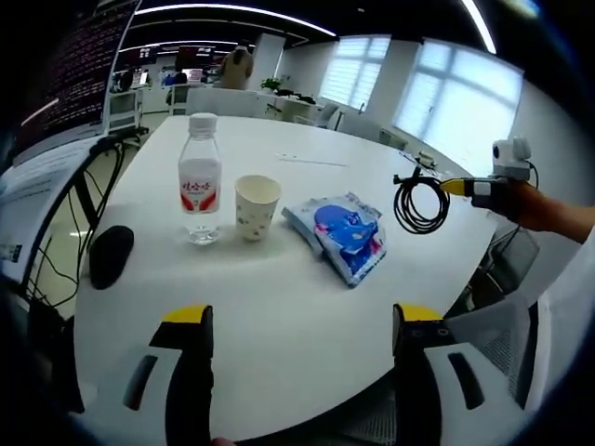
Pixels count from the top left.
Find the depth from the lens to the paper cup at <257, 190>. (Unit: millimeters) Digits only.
270

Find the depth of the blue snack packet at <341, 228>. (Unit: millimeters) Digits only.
344

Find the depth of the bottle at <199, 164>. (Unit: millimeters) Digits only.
182

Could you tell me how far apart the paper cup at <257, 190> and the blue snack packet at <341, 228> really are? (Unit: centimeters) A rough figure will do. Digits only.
16

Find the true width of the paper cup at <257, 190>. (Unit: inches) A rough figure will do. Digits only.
2

